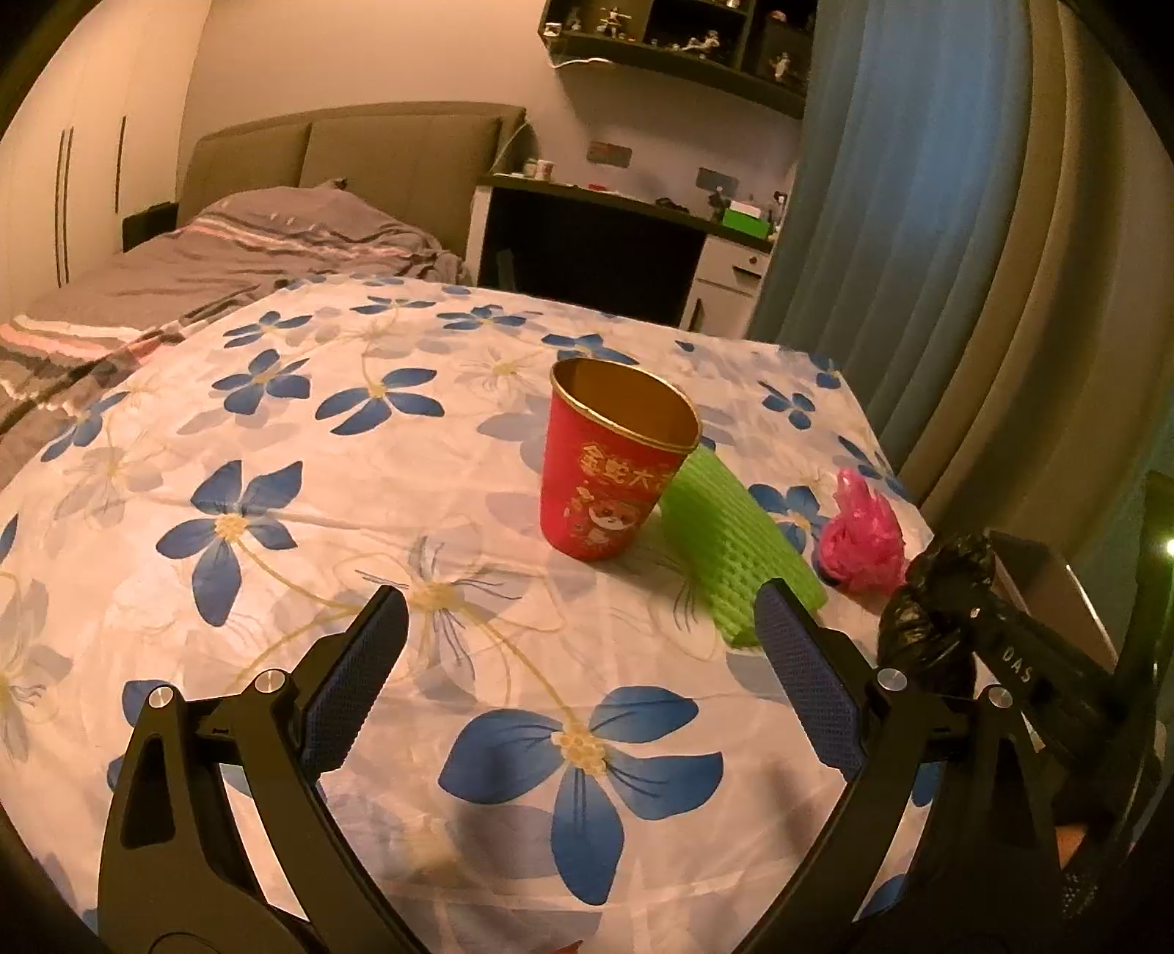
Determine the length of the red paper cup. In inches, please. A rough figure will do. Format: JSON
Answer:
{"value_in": 4}
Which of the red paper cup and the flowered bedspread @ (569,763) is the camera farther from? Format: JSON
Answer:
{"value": "red paper cup"}
